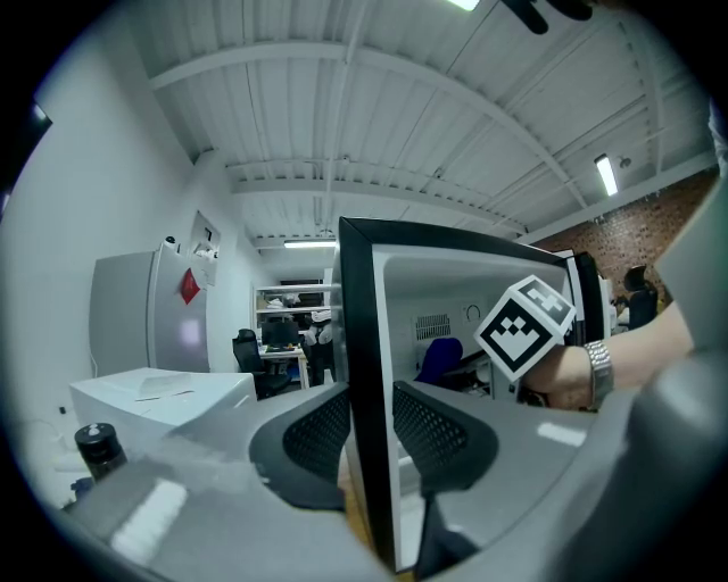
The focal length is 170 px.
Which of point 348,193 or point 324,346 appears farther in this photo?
point 348,193

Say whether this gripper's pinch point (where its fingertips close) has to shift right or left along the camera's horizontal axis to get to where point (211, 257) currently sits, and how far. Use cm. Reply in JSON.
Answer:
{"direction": "left", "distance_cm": 160.6}

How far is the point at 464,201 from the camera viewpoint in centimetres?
243.3

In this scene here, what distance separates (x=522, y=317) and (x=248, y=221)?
346.6cm

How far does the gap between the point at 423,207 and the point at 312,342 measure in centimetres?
260.2

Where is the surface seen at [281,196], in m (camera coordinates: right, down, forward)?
(-1.243, -1.400, 2.059)

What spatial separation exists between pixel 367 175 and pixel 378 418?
2.421 m

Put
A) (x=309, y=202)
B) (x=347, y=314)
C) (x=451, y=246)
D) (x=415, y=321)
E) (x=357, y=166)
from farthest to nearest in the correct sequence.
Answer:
(x=309, y=202), (x=357, y=166), (x=415, y=321), (x=451, y=246), (x=347, y=314)

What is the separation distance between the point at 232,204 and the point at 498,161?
11.132 feet

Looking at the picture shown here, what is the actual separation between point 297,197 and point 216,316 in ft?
6.115

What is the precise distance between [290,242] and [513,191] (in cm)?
375.4

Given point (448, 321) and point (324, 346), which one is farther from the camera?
point (324, 346)

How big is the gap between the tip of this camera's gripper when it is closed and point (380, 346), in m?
0.022

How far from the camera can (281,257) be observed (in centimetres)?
348.9

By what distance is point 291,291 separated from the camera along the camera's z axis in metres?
3.378

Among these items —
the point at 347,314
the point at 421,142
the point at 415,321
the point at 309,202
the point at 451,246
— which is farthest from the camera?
the point at 309,202

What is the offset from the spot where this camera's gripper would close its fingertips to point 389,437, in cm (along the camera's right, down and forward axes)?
(0.7, 5.6, 0.0)

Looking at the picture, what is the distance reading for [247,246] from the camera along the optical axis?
264.6cm

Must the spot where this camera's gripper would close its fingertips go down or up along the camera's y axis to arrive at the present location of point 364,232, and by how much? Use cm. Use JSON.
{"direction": "up", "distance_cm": 9.7}

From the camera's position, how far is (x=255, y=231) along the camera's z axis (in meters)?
2.808

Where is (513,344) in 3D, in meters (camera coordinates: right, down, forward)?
(0.128, 0.044, 0.125)

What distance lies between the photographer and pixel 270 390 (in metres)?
1.800

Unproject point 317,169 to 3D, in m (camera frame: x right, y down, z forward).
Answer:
(-0.625, -1.507, 1.741)

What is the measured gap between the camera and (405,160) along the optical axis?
66.61 inches

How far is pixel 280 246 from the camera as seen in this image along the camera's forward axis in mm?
3191

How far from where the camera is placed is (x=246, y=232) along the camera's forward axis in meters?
2.572
